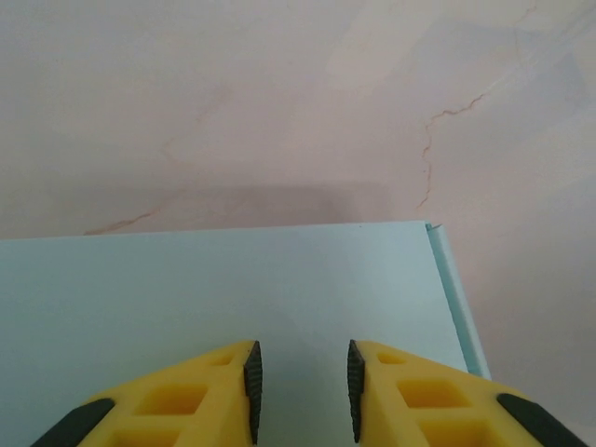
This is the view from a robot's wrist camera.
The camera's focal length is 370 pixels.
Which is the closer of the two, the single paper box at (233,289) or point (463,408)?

point (463,408)

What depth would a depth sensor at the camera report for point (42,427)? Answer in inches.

3.2 in

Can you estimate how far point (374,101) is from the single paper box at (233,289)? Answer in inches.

5.9 in

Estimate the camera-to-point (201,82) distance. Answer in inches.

6.6 in

